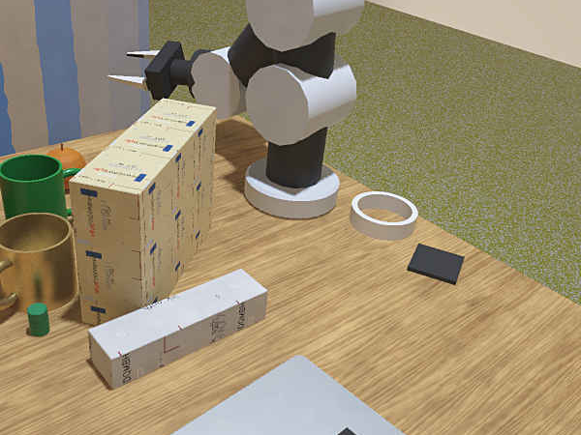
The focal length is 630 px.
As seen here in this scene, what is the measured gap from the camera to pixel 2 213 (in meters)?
0.808

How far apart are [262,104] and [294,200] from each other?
0.440 ft

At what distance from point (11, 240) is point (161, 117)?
20.9 centimetres

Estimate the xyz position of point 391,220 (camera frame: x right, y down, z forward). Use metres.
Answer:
(0.142, 0.005, 0.890)

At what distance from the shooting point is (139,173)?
0.586 meters

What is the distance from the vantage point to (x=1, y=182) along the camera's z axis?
2.323 ft

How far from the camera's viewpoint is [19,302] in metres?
0.647

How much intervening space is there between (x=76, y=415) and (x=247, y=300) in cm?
19.6

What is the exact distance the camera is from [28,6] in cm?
114.1

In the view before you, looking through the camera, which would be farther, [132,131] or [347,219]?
[347,219]

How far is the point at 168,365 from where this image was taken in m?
0.611

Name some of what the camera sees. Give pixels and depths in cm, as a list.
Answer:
- cylinder (38,319): 61.4 cm
- mug (34,268): 62.5 cm
- box (175,327): 60.1 cm

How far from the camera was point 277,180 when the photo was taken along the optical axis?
872 mm

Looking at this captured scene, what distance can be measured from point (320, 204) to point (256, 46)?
22.9 cm

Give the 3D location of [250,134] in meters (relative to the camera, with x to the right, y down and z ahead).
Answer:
(-0.070, -0.144, 1.093)

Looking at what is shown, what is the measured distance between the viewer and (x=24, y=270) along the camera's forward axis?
62.4 cm
